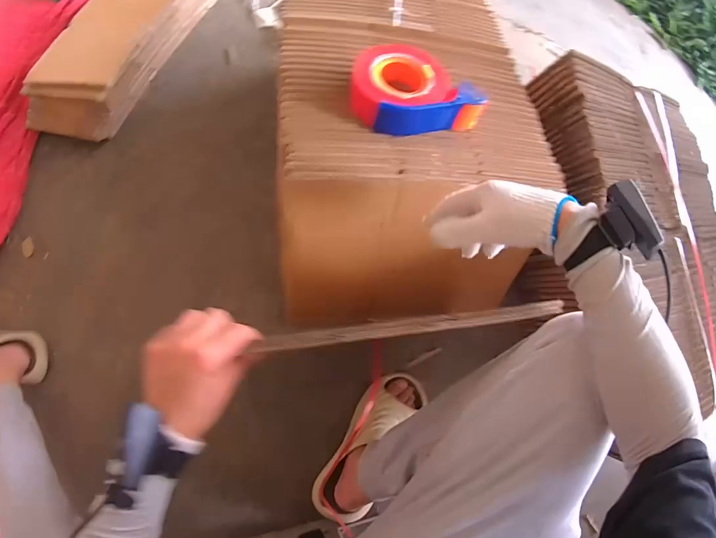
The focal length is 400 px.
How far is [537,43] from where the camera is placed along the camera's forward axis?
42.65 inches

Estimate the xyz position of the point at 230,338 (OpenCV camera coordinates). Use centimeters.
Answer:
(-10.9, 5.9, 32.9)

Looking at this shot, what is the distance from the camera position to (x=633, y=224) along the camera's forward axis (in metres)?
0.283

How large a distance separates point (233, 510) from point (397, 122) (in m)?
0.658

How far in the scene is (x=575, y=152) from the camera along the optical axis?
0.604 m

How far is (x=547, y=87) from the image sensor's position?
0.644 m

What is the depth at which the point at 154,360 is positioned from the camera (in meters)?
0.297

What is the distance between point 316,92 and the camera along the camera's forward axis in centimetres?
50.0

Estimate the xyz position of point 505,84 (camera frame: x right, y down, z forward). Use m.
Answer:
(0.236, -0.293, 0.561)

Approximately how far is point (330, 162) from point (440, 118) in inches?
6.13

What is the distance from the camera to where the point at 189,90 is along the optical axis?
81.1cm

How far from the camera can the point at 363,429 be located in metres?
0.595

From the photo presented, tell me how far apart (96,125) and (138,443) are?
2.327 feet

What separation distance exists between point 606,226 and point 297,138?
361 mm

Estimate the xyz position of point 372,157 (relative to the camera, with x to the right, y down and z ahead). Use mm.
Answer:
(18, -137, 484)

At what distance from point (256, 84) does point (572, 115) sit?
704mm

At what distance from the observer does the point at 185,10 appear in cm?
76.9

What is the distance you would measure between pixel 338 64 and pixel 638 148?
0.540m
